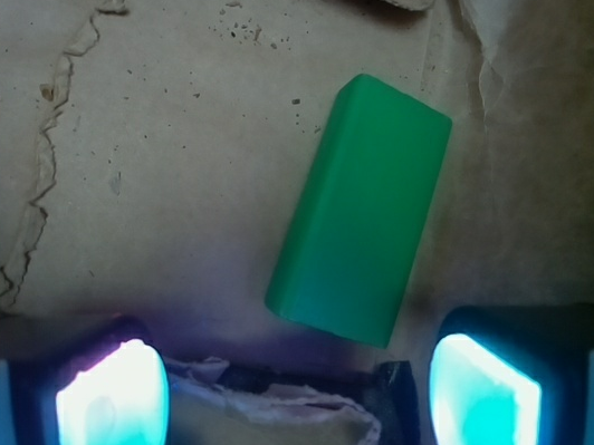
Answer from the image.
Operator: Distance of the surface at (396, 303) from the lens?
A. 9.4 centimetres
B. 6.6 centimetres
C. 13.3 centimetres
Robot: A
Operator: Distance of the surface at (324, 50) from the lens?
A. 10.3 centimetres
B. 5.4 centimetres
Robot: A
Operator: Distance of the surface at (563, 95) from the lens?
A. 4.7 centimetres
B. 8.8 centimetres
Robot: B
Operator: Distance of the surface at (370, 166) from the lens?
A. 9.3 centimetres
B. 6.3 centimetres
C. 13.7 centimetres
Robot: A
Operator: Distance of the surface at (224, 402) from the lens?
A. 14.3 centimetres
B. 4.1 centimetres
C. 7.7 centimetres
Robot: C
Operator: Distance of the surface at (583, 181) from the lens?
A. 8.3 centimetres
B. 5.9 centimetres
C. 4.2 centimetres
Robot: A
